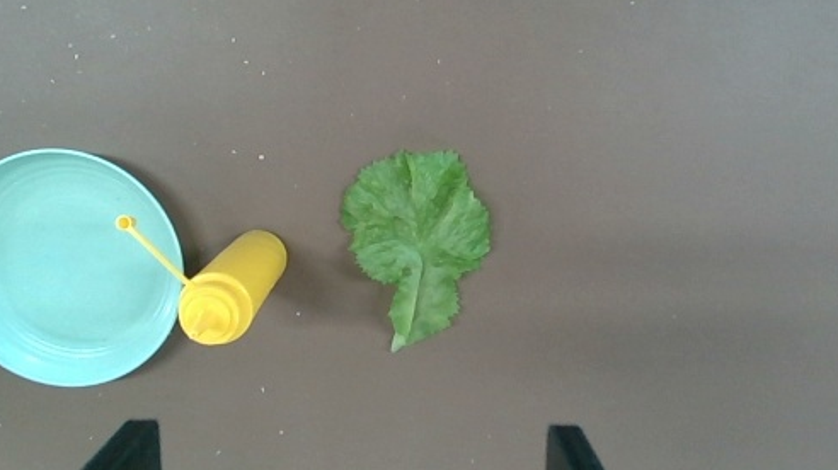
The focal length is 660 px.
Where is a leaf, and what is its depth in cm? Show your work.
Position in the image: (416, 218)
Endpoints: (389, 158), (454, 315)
Size in the image = √((454 − 389)² + (315 − 158)²) = 170 px
Physical size ≈ 14.3 cm
Depth = focal length × physical size ÷ size in the image = 660 × 14.3 ÷ 170 = 55.5 cm
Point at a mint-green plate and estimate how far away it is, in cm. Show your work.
Position in the image: (51, 290)
Endpoints: (50, 383), (69, 150)
Size in the image = √((69 − 50)² + (383 − 150)²) = 234 px
Physical size ≈ 19.6 cm
Depth = focal length × physical size ÷ size in the image = 660 × 19.6 ÷ 234 = 55.3 cm
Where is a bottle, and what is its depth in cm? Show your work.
Position in the image: (222, 298)
Endpoints: (203, 267), (259, 304)
Size in the image = √((259 − 203)² + (304 − 267)²) = 67 px
Physical size ≈ 4.3 cm
Depth = focal length × physical size ÷ size in the image = 660 × 4.3 ÷ 67 = 42.4 cm
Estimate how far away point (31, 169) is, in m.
0.529
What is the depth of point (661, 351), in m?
0.566
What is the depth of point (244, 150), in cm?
54.1
